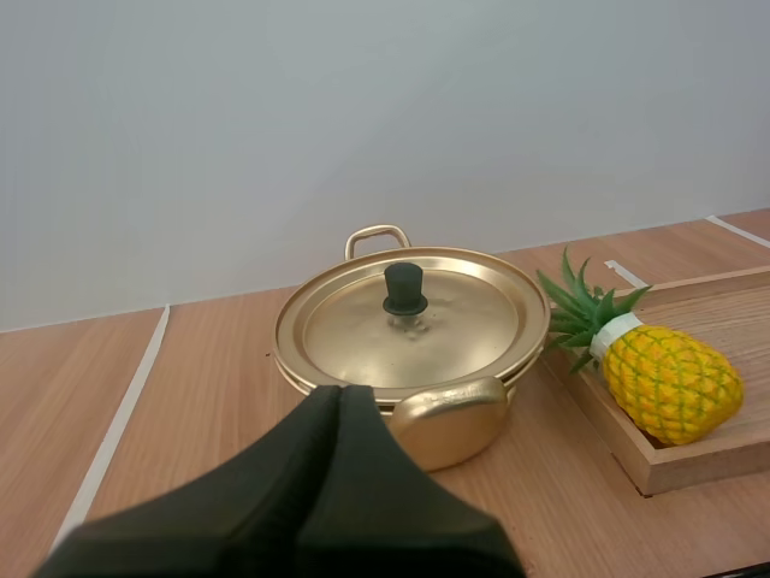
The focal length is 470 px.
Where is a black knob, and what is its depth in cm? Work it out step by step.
Pixel: (404, 300)
Edges: (405, 263), (405, 314)
Size in the image = 314 - 263 = 51 px
Actual size ≈ 3.1 cm
Distance from the camera = focal length · actual size / size in the image = 470 · 3.1 / 51 = 28.6 cm
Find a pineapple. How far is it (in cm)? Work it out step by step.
Pixel: (677, 385)
Edges: (568, 290), (716, 426)
Size in the image = √((716 - 568)² + (426 - 290)²) = 201 px
Actual size ≈ 11.1 cm
Distance from the camera = focal length · actual size / size in the image = 470 · 11.1 / 201 = 26.0 cm
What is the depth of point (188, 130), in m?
0.41
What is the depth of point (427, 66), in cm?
41.5
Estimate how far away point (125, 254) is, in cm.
44.9
